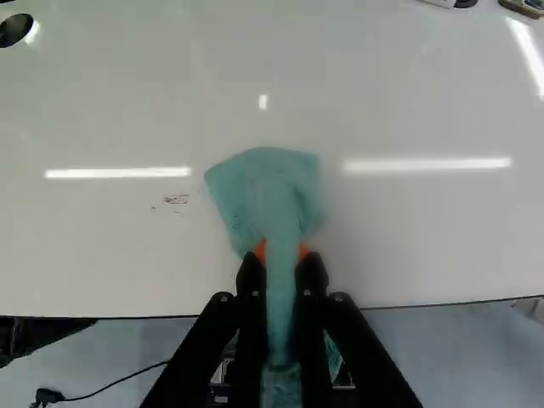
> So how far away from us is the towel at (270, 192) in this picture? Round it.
6 in
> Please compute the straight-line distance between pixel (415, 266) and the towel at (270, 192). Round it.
8 in
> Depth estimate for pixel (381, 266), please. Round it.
9 in
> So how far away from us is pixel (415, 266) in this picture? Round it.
9 in
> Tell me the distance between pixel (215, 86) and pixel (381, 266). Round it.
13 in
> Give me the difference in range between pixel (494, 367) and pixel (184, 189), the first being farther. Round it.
23 in
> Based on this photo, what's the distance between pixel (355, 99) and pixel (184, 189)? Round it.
10 in
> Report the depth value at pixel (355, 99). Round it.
11 in
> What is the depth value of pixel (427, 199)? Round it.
10 in
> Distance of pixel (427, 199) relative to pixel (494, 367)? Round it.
48 in
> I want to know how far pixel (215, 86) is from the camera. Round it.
12 in
